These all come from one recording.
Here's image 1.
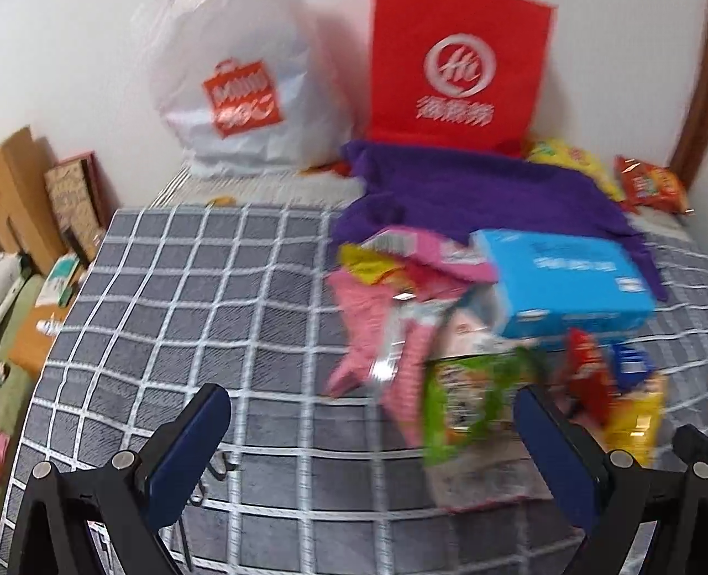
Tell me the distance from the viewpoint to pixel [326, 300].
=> 27.1 cm.
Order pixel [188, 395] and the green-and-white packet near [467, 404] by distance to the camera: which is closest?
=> The green-and-white packet near [467, 404].
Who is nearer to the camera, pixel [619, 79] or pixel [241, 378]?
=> Pixel [241, 378].
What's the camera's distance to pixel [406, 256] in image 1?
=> 21.4 cm.
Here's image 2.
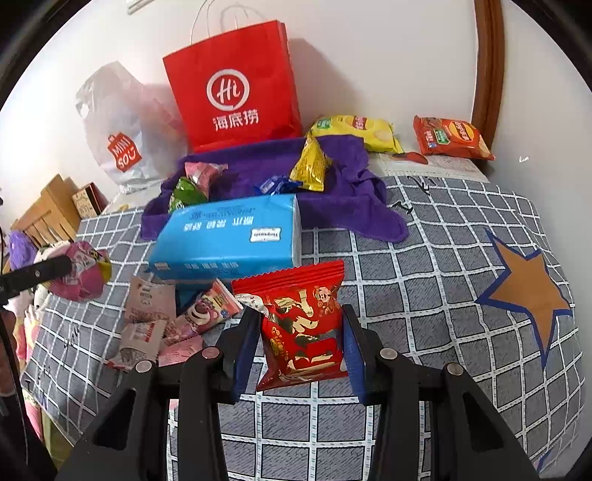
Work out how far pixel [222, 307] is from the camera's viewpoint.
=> 20.5 cm.
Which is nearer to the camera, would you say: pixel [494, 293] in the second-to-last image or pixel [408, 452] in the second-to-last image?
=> Pixel [408, 452] in the second-to-last image.
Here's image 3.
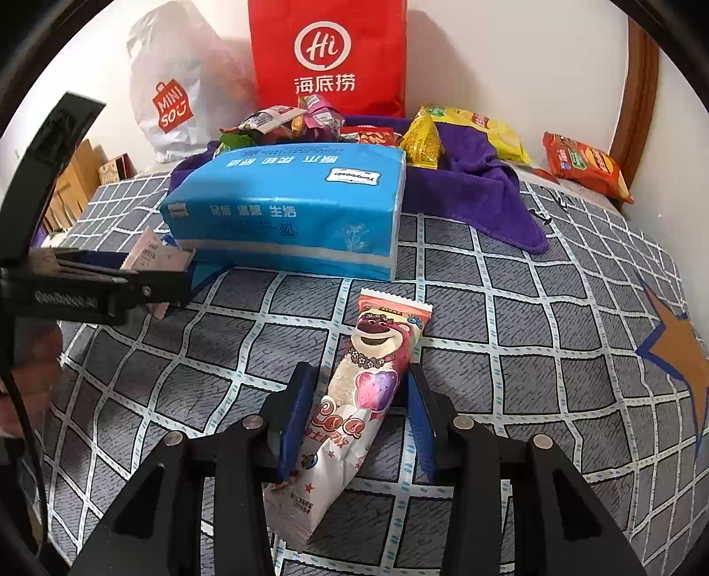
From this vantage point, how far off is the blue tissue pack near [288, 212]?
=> 12.8 cm.
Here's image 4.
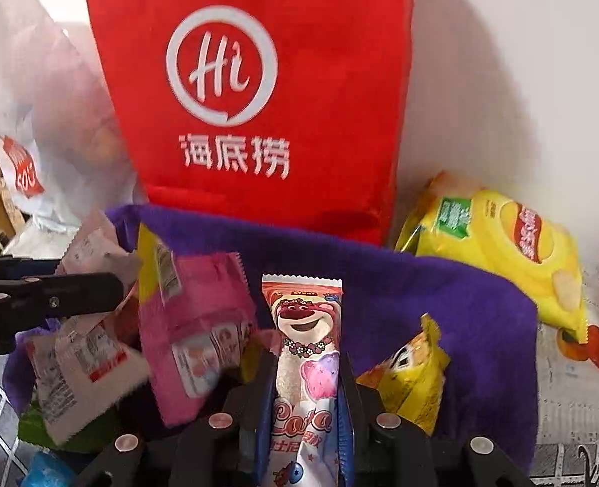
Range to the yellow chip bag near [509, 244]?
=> 20.2 cm.
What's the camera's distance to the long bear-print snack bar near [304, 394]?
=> 9.0 cm.
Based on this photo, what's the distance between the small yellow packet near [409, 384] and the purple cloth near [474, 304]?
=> 9.4 cm.
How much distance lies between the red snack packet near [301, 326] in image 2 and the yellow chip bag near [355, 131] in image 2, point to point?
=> 40.6 cm.
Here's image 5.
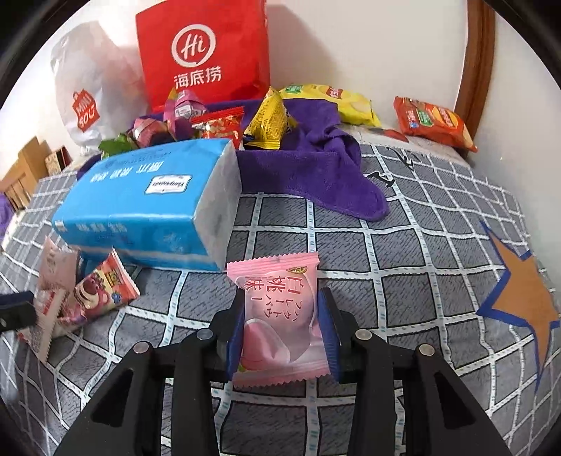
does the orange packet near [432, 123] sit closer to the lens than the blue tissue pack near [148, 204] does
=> No.
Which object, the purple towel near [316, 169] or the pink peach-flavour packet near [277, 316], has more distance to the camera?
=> The purple towel.
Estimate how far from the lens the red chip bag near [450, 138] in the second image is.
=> 37.3 cm.
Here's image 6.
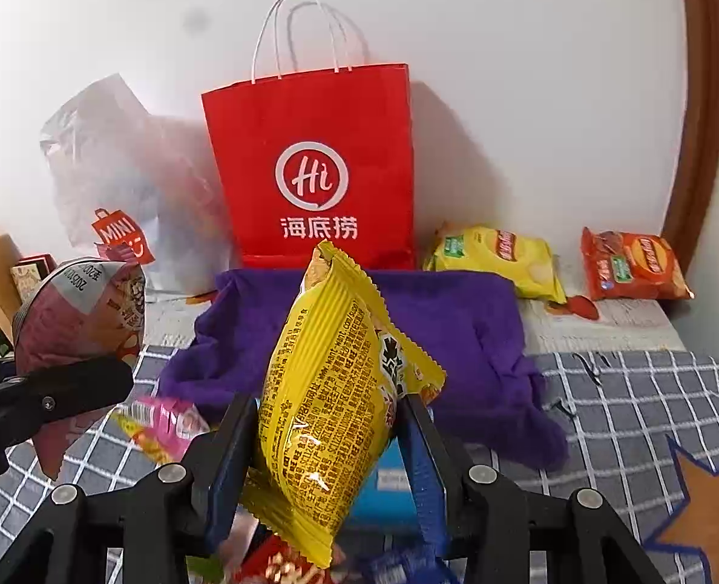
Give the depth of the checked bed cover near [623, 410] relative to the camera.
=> 29.0 cm.
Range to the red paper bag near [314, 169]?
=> 39.7 cm.
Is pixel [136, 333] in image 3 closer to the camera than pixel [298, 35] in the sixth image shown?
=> Yes.
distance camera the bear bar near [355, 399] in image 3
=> 9.5 cm.
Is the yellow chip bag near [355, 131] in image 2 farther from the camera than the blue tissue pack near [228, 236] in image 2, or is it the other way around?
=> The yellow chip bag.
